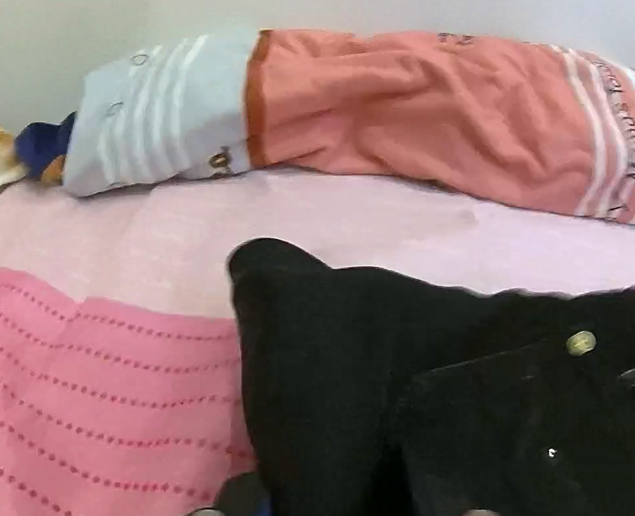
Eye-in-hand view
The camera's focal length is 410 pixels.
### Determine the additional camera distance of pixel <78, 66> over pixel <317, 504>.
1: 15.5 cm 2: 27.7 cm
2

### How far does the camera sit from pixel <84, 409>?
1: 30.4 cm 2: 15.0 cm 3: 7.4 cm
2

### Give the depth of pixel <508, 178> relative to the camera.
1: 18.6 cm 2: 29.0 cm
2

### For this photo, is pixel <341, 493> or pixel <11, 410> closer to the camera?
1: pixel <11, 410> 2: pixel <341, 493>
2

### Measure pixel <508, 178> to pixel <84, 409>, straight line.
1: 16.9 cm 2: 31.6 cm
2

